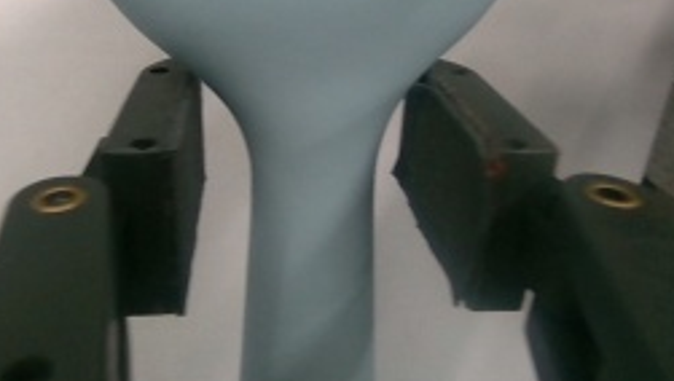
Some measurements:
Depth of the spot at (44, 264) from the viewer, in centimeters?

Somewhere near 5.9 cm.

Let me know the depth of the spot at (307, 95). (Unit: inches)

3.3 in or so.

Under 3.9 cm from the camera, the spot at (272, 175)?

no

